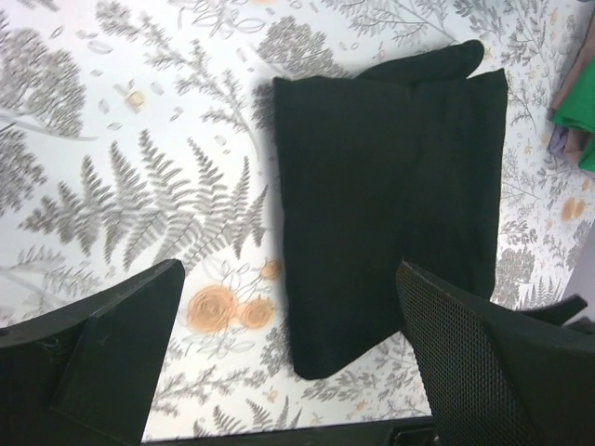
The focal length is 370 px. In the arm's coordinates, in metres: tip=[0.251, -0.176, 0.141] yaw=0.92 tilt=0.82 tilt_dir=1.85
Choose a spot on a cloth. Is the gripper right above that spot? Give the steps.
Cloth: at (391, 150)
Going straight down, the gripper lands at: (190, 212)
Gap right in the image: about 0.166 m
Gap up in the image: about 0.040 m
Image right, in the arm's axes = (cos(yaw), sin(yaw)) = (cos(0.92), sin(0.92)) = (0.606, 0.796)
Image up, in the arm's axes = (-sin(yaw), cos(yaw)) = (-0.796, 0.606)
Move = gap right * image right + gap up * image up = 0.166 * (0.606, 0.796) + 0.040 * (-0.796, 0.606) = (0.069, 0.156) m
Target = tip + move = (0.251, -0.176) + (0.069, 0.156) = (0.320, -0.020) m
Distance to move = sqrt(0.069^2 + 0.156^2) = 0.171 m
Lined up (within 0.02 m)? 0.171 >= 0.02, so no
